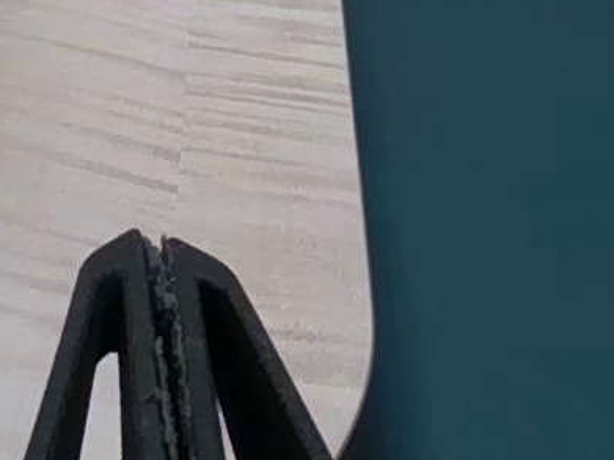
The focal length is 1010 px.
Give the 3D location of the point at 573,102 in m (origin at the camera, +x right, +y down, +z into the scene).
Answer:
(0.195, -0.095, 0.853)

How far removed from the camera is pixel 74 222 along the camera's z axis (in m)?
0.309

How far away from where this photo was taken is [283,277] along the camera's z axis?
315 mm

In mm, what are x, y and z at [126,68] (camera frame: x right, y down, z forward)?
(-67, -60, 373)

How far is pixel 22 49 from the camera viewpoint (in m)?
0.368

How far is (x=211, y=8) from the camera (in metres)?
0.414

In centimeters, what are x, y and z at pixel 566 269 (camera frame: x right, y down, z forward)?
(16.1, 2.7, 71.3)

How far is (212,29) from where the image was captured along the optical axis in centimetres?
40.3

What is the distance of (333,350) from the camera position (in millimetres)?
297

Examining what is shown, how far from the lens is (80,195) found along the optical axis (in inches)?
12.53

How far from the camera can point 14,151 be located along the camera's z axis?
326mm

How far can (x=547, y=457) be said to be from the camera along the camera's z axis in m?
0.602

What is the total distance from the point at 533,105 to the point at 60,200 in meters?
0.587
